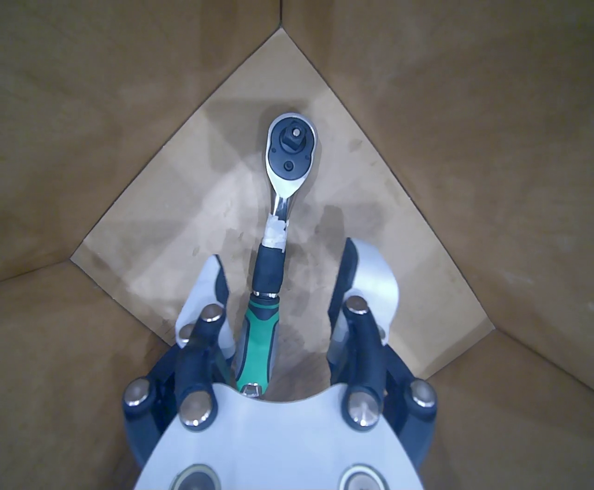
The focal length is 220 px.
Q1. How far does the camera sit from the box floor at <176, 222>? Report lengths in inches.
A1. 6.3

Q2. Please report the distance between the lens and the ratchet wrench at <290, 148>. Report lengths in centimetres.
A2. 12.6

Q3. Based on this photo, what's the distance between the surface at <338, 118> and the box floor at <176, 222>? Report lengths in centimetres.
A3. 13.2

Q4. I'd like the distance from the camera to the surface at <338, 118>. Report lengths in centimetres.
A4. 14.4

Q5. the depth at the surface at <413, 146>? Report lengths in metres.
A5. 0.114

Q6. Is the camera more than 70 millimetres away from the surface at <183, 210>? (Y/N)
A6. Y

